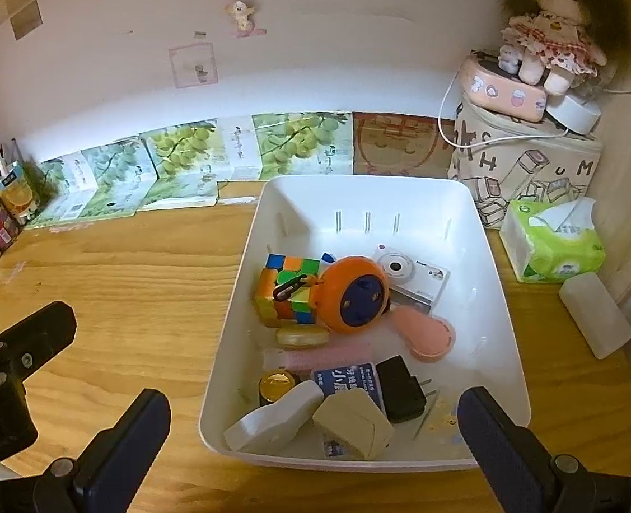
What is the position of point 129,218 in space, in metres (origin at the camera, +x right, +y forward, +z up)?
(-0.323, 0.538, 0.072)

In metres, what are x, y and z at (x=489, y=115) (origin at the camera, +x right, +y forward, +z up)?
(0.206, 0.352, 0.174)

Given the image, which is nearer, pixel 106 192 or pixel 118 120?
pixel 118 120

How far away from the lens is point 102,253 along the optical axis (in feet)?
1.586

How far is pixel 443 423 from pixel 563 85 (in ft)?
1.344

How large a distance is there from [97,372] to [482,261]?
0.458m

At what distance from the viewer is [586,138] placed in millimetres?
338

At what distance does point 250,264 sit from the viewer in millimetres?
336

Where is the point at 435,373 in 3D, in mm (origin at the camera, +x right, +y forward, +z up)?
(120, 315, -115)

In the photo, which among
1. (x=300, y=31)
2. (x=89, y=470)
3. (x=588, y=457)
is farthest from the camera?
(x=300, y=31)

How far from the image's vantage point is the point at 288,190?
0.424 meters

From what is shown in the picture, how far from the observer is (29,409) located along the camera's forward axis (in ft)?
0.988

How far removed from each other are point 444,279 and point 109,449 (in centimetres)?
37.0

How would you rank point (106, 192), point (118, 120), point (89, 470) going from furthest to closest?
point (106, 192) → point (118, 120) → point (89, 470)

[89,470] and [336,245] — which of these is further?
[336,245]

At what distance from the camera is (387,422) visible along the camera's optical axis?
236mm

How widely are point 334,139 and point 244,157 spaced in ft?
0.521

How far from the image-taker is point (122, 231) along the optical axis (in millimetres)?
516

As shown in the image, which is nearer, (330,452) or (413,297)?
(330,452)

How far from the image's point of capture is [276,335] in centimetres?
32.2

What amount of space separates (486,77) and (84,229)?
2.226ft

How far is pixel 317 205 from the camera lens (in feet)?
1.437

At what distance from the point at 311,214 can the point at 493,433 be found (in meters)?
0.388
